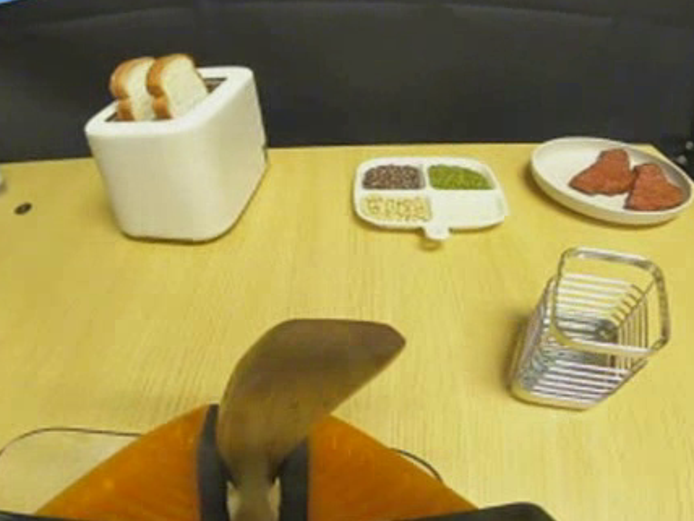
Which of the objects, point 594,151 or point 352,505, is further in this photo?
point 594,151

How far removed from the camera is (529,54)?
0.666 m

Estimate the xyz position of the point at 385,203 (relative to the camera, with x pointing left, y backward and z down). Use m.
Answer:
(-0.042, -0.522, -0.068)

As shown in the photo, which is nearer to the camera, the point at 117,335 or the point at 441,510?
the point at 441,510

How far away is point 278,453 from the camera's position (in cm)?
11.0

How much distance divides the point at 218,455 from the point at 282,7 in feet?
2.212

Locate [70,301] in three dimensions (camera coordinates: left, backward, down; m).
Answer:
(0.257, -0.409, 0.046)

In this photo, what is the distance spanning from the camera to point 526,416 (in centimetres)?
31.3

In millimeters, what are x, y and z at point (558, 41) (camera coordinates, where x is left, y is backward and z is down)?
(-362, -646, -380)

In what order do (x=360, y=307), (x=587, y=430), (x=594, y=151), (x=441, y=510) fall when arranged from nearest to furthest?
(x=441, y=510), (x=587, y=430), (x=360, y=307), (x=594, y=151)

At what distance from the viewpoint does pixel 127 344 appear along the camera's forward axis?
37.0 centimetres

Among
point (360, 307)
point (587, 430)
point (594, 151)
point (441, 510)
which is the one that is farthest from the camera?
point (594, 151)

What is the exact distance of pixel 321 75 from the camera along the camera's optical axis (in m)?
0.688

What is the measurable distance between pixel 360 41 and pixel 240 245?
40.6 centimetres

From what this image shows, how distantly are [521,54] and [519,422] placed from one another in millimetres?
621

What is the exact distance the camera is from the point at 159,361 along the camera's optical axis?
35.7 centimetres

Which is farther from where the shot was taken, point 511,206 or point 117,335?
point 511,206

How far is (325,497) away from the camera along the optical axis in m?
0.092

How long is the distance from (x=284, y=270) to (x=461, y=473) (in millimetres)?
260

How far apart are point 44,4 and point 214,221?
51.6 cm

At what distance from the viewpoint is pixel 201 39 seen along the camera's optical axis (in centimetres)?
62.7

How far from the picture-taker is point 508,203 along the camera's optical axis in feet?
1.752

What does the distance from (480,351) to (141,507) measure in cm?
31.9
